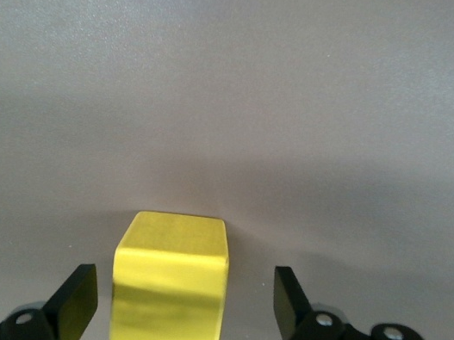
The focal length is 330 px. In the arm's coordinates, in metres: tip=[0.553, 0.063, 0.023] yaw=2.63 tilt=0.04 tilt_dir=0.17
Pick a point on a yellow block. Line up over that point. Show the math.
Yellow block: at (170, 293)
Going straight down, the gripper lands at: (188, 277)
Error right in the image ≈ -0.006 m
Error up in the image ≈ 0.005 m, ignoring height (the point only appears below the landing spot because of the viewpoint)
Image right, in the arm's axes = (cos(yaw), sin(yaw)) = (cos(2.63), sin(2.63)) = (-0.872, 0.490)
Image up, in the arm's axes = (-sin(yaw), cos(yaw)) = (-0.490, -0.872)
Move = error right × image right + error up × image up = -0.006 × (-0.872, 0.490) + 0.005 × (-0.490, -0.872) = (0.003, -0.007) m
Target = tip + move = (0.553, 0.063) + (0.003, -0.007) = (0.556, 0.056) m
Distance to move = √(0.003² + (-0.007)²) = 0.008 m
Lined up before moving (within 0.02 m)? 0.008 < 0.02, so yes
